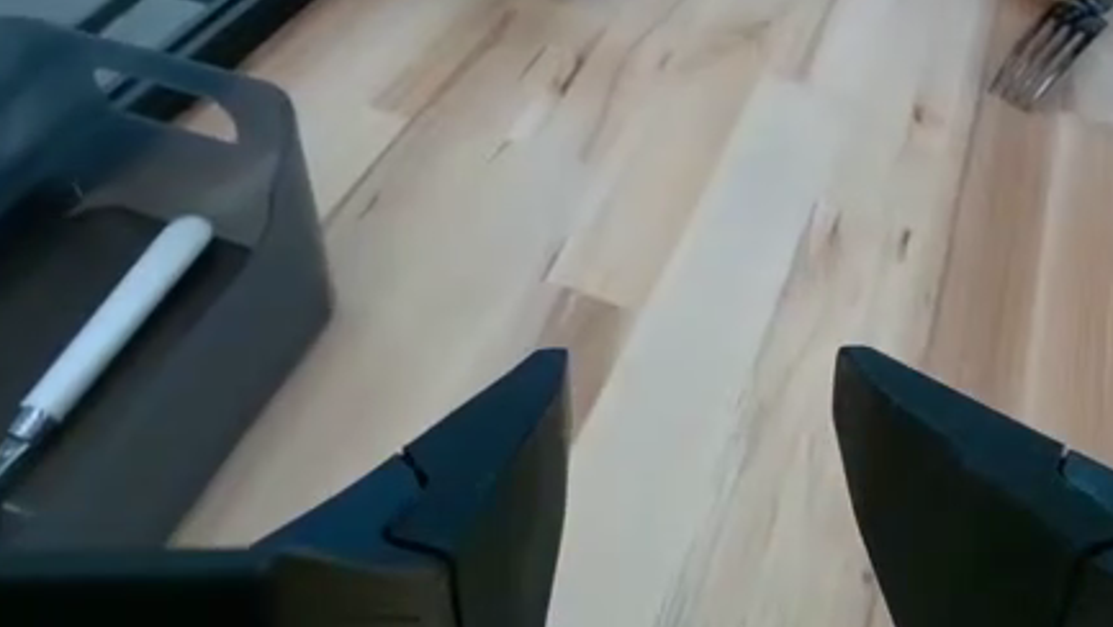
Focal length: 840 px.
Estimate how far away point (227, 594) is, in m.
0.04
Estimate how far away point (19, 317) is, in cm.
29.0
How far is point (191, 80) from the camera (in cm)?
26.1
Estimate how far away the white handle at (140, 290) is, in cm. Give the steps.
True span ≈ 8.2 cm
Edge pixels: (40, 411), (200, 219)
Span in the image = sqrt((200 - 40)^2 + (411 - 219)^2) = 250 px
Depth = focal length * true span / span in the image = 840 * 8.2 / 250 = 27.6 cm
